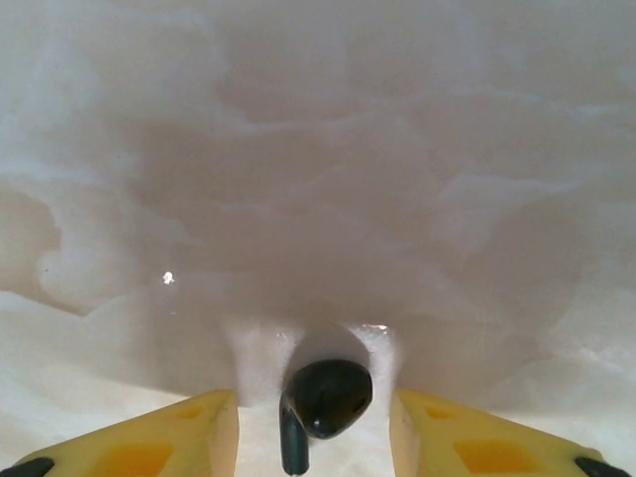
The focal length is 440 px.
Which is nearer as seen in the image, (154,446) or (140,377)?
(154,446)

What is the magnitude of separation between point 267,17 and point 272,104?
0.49 inches

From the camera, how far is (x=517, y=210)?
7.6 centimetres

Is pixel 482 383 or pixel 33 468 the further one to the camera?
pixel 482 383

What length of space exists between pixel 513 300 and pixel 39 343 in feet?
0.321

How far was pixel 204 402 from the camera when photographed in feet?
0.270

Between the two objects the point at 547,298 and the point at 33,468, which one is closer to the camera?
the point at 33,468

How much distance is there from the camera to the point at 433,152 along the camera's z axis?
0.240ft

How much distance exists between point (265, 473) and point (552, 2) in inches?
4.34

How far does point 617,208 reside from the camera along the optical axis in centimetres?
7.5

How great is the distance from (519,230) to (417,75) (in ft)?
0.106

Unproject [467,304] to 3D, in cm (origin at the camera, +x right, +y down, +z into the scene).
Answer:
(2.8, 1.3, 8.4)

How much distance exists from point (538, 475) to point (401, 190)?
0.046m

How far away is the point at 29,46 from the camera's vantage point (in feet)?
0.228

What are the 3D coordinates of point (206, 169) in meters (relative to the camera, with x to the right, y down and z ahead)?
(-0.019, -0.012, 0.076)

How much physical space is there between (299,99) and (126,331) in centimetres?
5.9

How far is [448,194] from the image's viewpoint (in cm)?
7.6

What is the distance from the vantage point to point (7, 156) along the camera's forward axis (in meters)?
0.077

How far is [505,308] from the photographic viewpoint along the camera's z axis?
0.084 metres

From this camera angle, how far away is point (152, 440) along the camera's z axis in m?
0.069

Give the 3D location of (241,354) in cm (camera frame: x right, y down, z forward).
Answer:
(-1.6, 2.4, 9.2)
